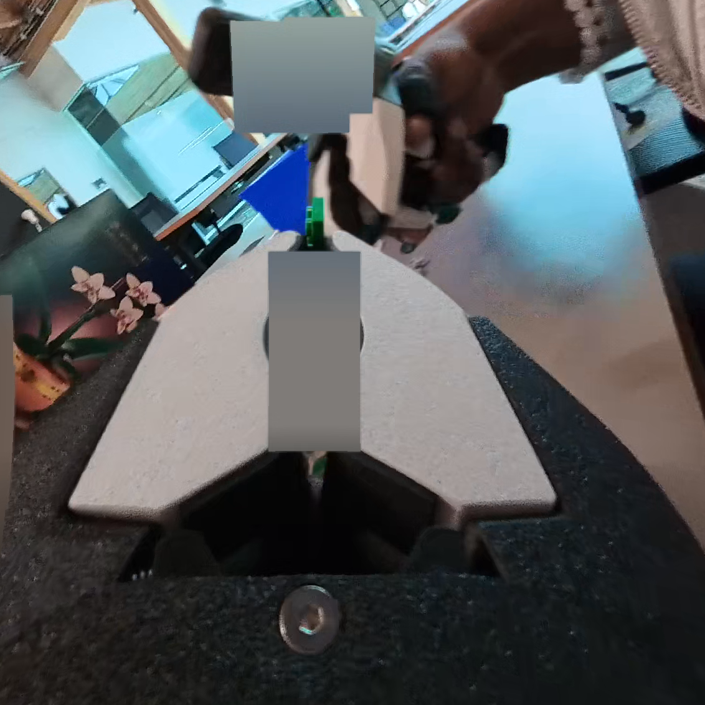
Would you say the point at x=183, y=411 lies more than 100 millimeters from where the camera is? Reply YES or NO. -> NO
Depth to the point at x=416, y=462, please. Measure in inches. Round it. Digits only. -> 3
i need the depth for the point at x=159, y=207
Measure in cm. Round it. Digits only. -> 340
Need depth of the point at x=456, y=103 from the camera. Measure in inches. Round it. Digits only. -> 11
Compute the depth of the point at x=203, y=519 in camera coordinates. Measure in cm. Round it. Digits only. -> 7
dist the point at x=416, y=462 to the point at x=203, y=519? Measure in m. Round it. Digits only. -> 0.03
